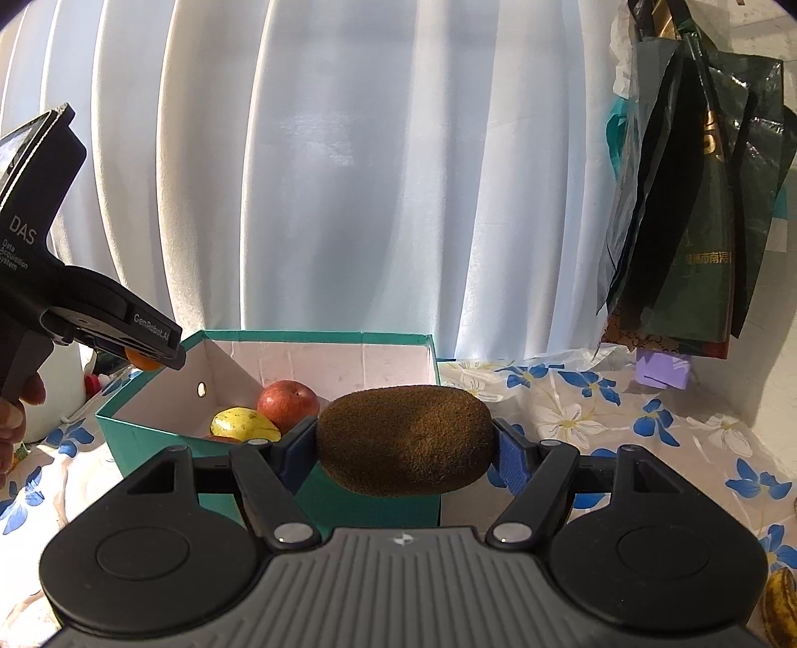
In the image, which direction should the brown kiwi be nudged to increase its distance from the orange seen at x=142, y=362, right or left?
right
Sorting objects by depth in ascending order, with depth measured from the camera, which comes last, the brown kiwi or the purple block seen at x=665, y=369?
the purple block
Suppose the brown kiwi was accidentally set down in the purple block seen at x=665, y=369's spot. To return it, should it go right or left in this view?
left
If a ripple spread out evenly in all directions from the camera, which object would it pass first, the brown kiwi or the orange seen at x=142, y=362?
the brown kiwi
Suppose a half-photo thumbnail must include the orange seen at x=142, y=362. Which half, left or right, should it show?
left
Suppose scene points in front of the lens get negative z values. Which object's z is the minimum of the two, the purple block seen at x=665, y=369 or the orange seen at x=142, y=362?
the purple block
